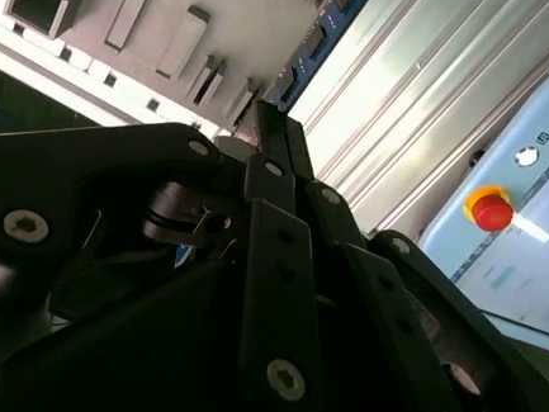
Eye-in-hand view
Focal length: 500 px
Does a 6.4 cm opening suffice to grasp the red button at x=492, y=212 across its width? yep
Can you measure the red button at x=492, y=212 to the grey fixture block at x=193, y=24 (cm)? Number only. 27.0
